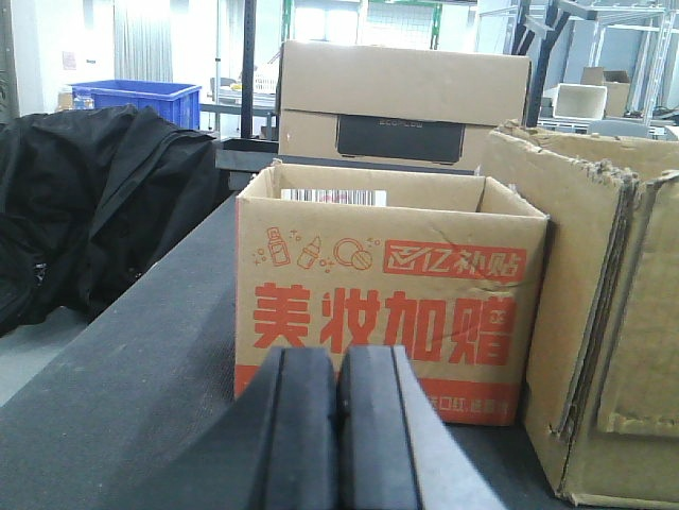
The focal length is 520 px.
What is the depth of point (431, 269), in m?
0.326
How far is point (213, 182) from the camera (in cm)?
120.2
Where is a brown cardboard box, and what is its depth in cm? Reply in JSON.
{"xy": [366, 103], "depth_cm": 102.6}
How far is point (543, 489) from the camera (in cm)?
31.3
